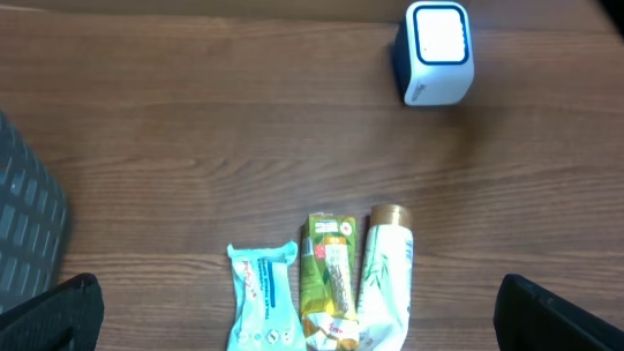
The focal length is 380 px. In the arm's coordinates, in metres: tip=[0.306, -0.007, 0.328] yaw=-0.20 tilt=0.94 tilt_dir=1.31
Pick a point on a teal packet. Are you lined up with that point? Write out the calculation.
Teal packet: at (265, 345)
Where the gripper would land if lowered straight down: (265, 341)
Offset right in the picture ≈ 0.000 m
Offset up in the picture ≈ -0.004 m
Picture right, in the arm's axes = (cos(yaw), sin(yaw)) = (cos(-0.20), sin(-0.20)) = (0.980, -0.199)
Picture up, in the arm's axes = (-sin(yaw), cos(yaw)) = (0.199, 0.980)
Move = offset right × picture right + offset up × picture up = 0.000 × (0.980, -0.199) + (-0.004) × (0.199, 0.980) = (-0.001, -0.004) m
Goal = tip + move = (0.306, -0.007) + (-0.001, -0.004) = (0.305, -0.011) m
Distance to move = √((-0.001)² + (-0.004)²) = 0.004 m
Lined up (within 0.02 m)? 0.004 < 0.02, so yes
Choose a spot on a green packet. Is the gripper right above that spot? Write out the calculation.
Green packet: at (330, 231)
Where the gripper would land if lowered straight down: (265, 341)
Offset right in the picture ≈ 0.064 m
Offset up in the picture ≈ 0.106 m
Picture right, in the arm's axes = (cos(yaw), sin(yaw)) = (cos(-0.20), sin(-0.20)) = (0.980, -0.199)
Picture up, in the arm's axes = (-sin(yaw), cos(yaw)) = (0.199, 0.980)
Move = offset right × picture right + offset up × picture up = 0.064 × (0.980, -0.199) + 0.106 × (0.199, 0.980) = (0.084, 0.091) m
Goal = tip + move = (0.306, -0.007) + (0.084, 0.091) = (0.390, 0.084) m
Distance to move = √(0.084² + 0.091²) = 0.124 m
Lined up (within 0.02 m)? 0.124 ≥ 0.02, so no
